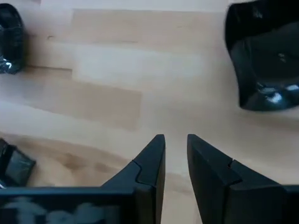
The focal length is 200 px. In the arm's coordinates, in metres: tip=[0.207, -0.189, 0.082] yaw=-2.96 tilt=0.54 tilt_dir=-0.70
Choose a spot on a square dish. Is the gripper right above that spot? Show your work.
Square dish: pixel (277, 62)
Spot straight below the gripper: (206, 134)
Gap right in the image ≈ 0.059 m
Gap up in the image ≈ 0.059 m
Image right, in the arm's axes = (cos(yaw), sin(yaw)) = (cos(-2.96), sin(-2.96)) = (-0.984, -0.181)
Image up, in the arm's axes = (-sin(yaw), cos(yaw)) = (0.181, -0.984)
Move = gap right · image right + gap up · image up = 0.059 · (-0.984, -0.181) + 0.059 · (0.181, -0.984) = (-0.047, -0.069) m
Target = tip + move = (0.207, -0.189) + (-0.047, -0.069) = (0.160, -0.258) m
Length of the move = √((-0.047)² + (-0.069)²) = 0.083 m
Lined up (within 0.02 m)? 0.083 ≥ 0.02, so no
